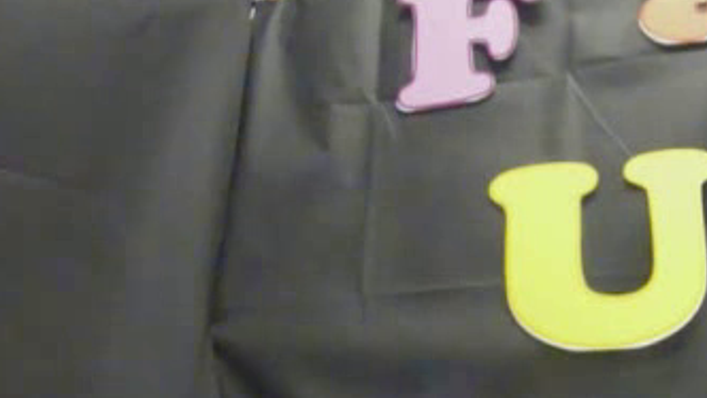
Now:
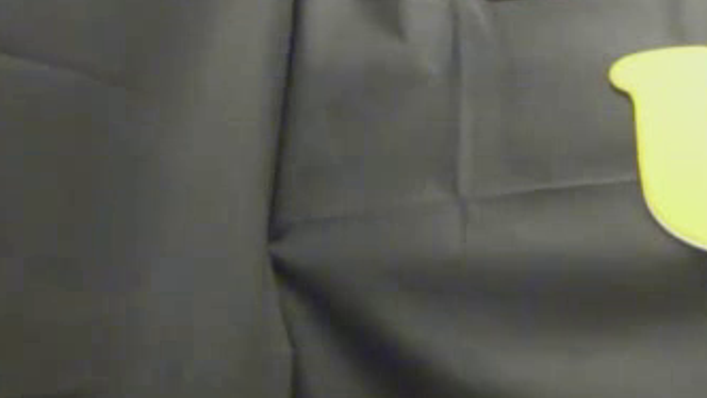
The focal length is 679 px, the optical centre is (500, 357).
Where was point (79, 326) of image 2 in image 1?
[50, 393]
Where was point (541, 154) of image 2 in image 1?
[430, 258]
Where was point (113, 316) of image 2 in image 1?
[77, 385]
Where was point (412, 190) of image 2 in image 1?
[323, 286]
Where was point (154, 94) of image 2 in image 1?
[114, 201]
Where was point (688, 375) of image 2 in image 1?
out of view
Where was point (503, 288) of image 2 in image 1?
[391, 372]
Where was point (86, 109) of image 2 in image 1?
[58, 216]
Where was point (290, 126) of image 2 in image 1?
[232, 223]
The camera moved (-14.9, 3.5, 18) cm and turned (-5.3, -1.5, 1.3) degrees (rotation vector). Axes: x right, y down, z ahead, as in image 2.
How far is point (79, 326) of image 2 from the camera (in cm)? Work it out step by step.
In image 1: (50, 393)
Lens distortion: too large to triangulate
Estimated depth ≈ 64.2 cm
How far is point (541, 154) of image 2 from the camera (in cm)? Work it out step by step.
In image 1: (430, 258)
Lens distortion: too large to triangulate
Estimated depth ≈ 87.7 cm
